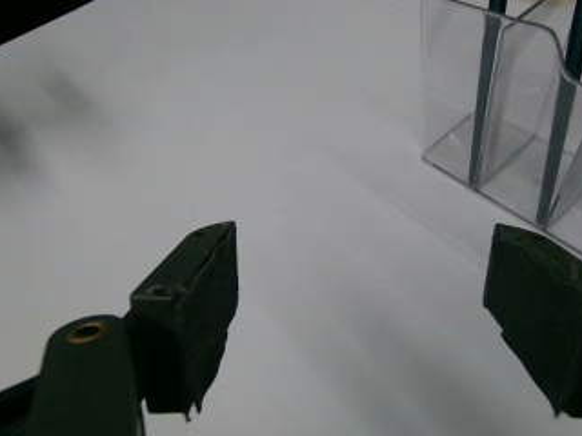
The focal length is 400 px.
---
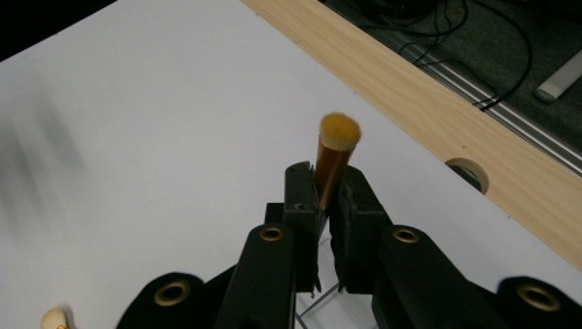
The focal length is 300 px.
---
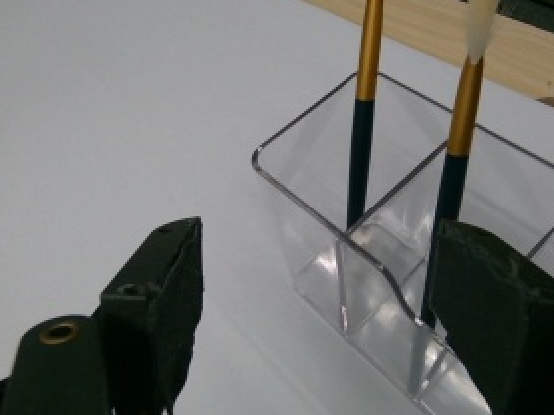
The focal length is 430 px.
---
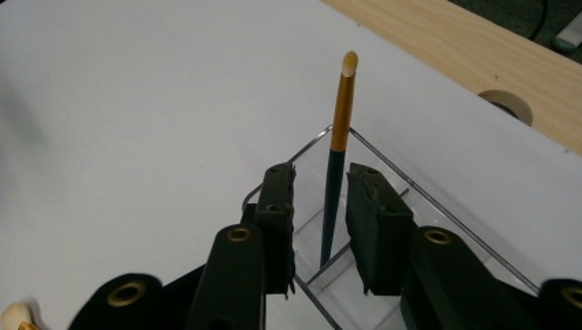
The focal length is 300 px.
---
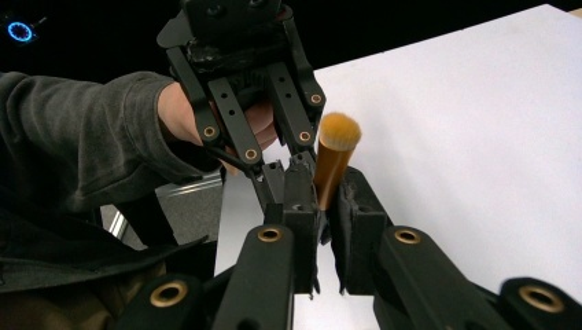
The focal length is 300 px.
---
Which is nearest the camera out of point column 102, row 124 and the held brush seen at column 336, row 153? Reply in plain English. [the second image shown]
Of point column 102, row 124 and the held brush seen at column 336, row 153, nearest the camera position is the held brush seen at column 336, row 153.
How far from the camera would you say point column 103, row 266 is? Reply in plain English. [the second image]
In camera coordinates, point column 103, row 266 has a depth of 295mm.
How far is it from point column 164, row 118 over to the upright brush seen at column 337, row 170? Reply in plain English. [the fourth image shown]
The 3D distance between point column 164, row 118 and the upright brush seen at column 337, row 170 comes to 214mm.
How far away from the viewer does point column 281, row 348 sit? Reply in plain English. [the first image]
The photo places point column 281, row 348 at a depth of 191mm.
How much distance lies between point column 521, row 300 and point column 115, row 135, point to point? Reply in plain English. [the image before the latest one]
From point column 521, row 300 to point column 115, row 135 it is 319mm.
